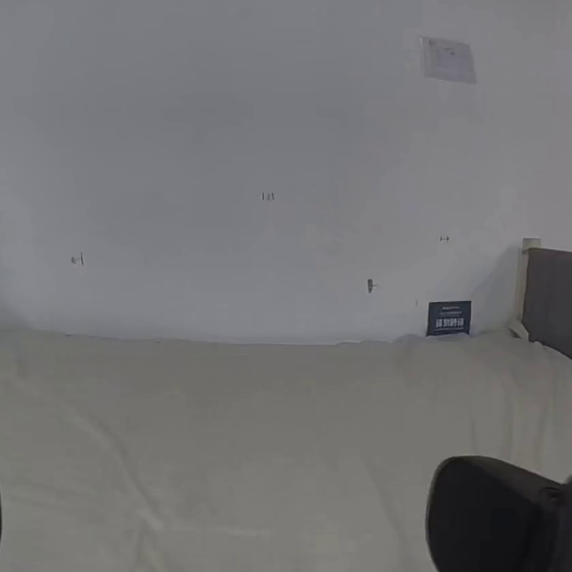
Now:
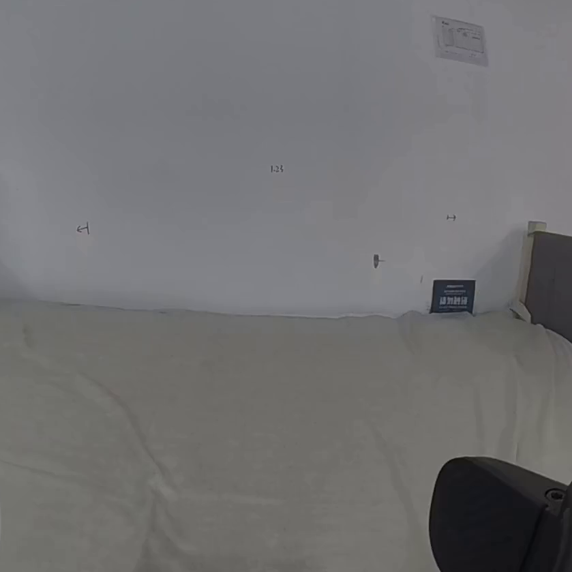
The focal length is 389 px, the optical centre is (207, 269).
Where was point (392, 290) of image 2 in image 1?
[386, 314]
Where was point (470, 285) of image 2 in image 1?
[466, 306]
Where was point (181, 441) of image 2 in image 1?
[170, 472]
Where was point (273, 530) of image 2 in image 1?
[260, 560]
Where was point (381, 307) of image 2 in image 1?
[376, 332]
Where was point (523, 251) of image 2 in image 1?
[518, 268]
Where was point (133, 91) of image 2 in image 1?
[125, 122]
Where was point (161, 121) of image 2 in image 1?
[153, 152]
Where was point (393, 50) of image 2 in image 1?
[381, 74]
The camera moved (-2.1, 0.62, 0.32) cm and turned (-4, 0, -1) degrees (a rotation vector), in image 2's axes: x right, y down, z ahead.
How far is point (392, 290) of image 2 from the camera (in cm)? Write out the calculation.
Match in image 1: (386, 314)
Lens distortion: too large to triangulate
Estimated depth ≈ 121.1 cm
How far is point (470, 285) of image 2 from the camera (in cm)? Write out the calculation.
Match in image 1: (466, 306)
Lens distortion: too large to triangulate
Estimated depth ≈ 117.4 cm
